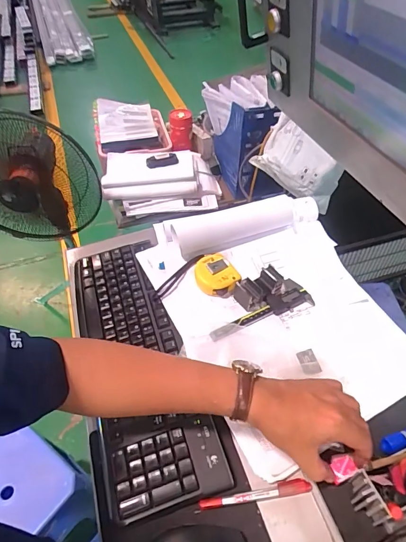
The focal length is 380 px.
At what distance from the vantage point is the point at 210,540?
0.409 meters

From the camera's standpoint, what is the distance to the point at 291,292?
24.40 inches

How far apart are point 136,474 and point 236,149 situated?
1.081 m

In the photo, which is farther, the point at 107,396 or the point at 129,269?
the point at 129,269

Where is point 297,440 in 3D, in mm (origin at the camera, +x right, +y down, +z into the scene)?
(104, 186, 417)

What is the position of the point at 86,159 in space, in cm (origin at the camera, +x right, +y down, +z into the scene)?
(-34.0, -32.3, 110.7)

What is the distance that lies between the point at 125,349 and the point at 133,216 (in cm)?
87.1

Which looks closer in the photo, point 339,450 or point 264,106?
point 339,450

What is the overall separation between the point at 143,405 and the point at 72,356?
0.098 metres

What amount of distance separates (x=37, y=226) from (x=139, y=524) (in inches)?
40.34

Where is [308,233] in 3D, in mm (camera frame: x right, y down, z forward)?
(203, -72, 730)

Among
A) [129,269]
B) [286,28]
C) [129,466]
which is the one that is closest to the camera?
[129,466]

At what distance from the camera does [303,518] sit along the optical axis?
1.435 ft

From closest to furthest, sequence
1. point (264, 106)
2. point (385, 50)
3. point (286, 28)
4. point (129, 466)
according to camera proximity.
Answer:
point (385, 50)
point (129, 466)
point (286, 28)
point (264, 106)

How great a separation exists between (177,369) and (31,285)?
2.045m

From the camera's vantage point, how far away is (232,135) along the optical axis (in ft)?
4.143

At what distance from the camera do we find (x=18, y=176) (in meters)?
1.074

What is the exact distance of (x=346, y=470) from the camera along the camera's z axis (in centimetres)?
45.3

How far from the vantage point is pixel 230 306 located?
61.9 centimetres

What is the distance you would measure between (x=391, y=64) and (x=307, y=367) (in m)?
0.382

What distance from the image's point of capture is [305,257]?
2.260ft

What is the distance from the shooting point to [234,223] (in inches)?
25.14
